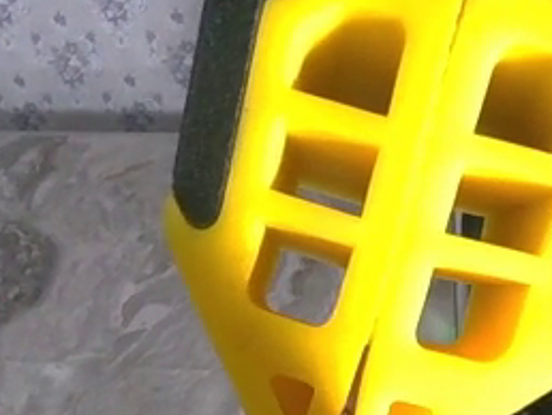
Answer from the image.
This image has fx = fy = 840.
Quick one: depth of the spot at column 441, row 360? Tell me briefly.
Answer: The spot at column 441, row 360 lies at roughly 9.1 centimetres from the camera.
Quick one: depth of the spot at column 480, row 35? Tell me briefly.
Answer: The spot at column 480, row 35 lies at roughly 8.3 centimetres from the camera.
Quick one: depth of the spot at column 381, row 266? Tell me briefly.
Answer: The spot at column 381, row 266 lies at roughly 8.9 centimetres from the camera.
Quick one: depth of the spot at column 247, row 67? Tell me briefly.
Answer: The spot at column 247, row 67 lies at roughly 8.7 centimetres from the camera.
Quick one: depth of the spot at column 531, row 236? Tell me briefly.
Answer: The spot at column 531, row 236 lies at roughly 9.0 centimetres from the camera.
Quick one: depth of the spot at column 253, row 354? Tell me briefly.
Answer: The spot at column 253, row 354 lies at roughly 9.3 centimetres from the camera.
